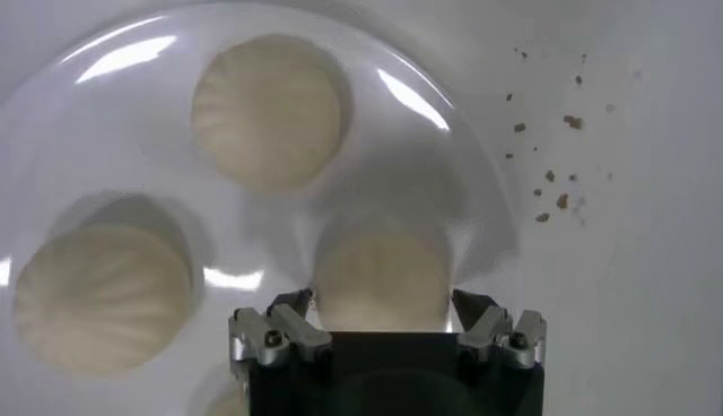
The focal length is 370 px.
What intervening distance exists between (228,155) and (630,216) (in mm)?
279

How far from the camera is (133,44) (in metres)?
0.202

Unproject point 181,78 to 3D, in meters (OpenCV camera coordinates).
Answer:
(-0.106, -0.075, 0.211)

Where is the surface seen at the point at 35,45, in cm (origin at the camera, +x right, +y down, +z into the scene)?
(-19.0, -9.4, 21.1)

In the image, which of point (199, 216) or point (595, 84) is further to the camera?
point (595, 84)

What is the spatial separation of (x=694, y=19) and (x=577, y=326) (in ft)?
0.774

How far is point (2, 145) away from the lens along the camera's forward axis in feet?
0.633

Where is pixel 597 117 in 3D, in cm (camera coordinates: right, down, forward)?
(16.3, -6.5, 25.9)

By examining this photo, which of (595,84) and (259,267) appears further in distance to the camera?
(595,84)

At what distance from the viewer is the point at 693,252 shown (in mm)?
274

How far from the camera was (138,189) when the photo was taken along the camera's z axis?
0.716 feet

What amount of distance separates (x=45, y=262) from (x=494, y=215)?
264mm

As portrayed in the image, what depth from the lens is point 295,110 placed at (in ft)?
0.705

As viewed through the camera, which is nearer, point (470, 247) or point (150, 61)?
point (150, 61)

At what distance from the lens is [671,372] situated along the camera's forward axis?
10.92 inches

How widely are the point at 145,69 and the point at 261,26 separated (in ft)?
0.228

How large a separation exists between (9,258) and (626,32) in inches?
16.34

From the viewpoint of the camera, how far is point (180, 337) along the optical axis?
22.7 cm

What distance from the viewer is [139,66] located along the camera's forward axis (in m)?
0.205

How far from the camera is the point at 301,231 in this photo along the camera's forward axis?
23.5cm

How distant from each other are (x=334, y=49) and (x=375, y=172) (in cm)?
7.8
